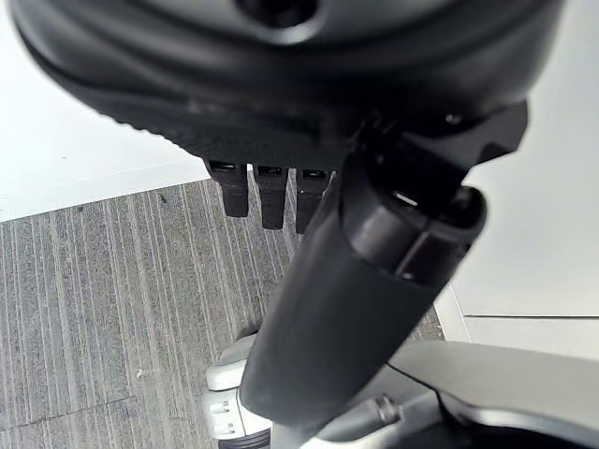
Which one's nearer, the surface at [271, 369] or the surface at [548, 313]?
the surface at [271, 369]

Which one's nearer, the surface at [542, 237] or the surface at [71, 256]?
the surface at [542, 237]

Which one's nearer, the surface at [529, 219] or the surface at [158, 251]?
the surface at [529, 219]

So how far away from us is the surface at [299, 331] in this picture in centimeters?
around 7 cm

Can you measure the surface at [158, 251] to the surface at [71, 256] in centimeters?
around 18 cm

